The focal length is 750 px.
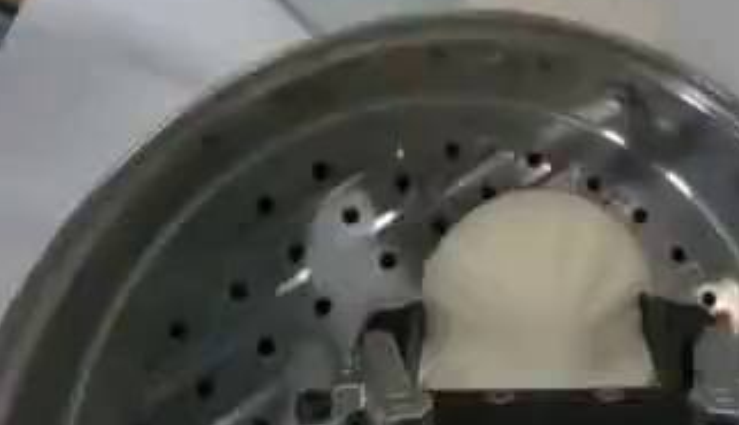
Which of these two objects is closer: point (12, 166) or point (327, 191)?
point (327, 191)

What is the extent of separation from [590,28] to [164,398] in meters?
0.198

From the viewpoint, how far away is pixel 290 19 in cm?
47.3

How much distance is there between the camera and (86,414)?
28.3 cm

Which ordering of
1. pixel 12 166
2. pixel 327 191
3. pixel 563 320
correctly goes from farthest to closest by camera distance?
pixel 12 166
pixel 327 191
pixel 563 320

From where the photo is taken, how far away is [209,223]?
0.295m

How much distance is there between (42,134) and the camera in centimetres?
45.3

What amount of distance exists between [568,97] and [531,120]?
23 mm

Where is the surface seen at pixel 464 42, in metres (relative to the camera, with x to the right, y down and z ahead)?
(0.032, -0.057, 0.247)

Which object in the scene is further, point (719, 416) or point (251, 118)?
point (251, 118)

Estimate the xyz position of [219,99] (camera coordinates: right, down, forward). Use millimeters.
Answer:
(-44, -34, 231)

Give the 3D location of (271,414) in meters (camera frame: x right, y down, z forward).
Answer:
(-0.033, 0.072, 0.287)

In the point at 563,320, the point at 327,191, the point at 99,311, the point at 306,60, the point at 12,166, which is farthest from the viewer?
the point at 12,166

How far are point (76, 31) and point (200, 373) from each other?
0.265 m

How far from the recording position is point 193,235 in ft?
0.961

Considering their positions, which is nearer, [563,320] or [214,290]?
[563,320]

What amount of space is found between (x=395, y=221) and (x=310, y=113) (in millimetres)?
54

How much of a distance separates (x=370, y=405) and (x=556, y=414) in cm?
3.1

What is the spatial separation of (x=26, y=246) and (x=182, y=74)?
0.409 ft

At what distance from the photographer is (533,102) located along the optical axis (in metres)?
0.308

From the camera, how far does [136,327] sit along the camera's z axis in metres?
0.289

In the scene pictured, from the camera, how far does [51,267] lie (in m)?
0.221

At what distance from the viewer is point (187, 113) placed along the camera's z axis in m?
0.230
